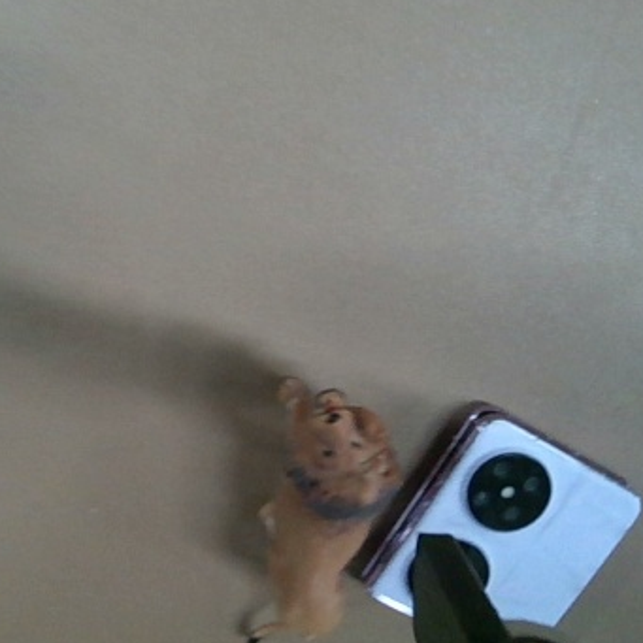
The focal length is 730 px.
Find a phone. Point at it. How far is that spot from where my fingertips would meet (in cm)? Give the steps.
Where the fingertips would meet: at (201, 576), depth ~ 16.4 cm
Phone: at (536, 517), depth ~ 26.2 cm
Ahead = object depth - fingertip depth = 26.2 - 16.4 = 9.8 cm
Right of the fingertips ~ 11.5 cm
Down from the fingertips ~ 1.6 cm
Total distance = sqrt(ahead**2 + right**2 + down**2) = sqrt(9.8**2 + 11.5**2 + 1.6**2) = 15.2 cm
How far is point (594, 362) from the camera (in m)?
0.269
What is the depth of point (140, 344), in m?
0.263
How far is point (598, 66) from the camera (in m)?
0.245
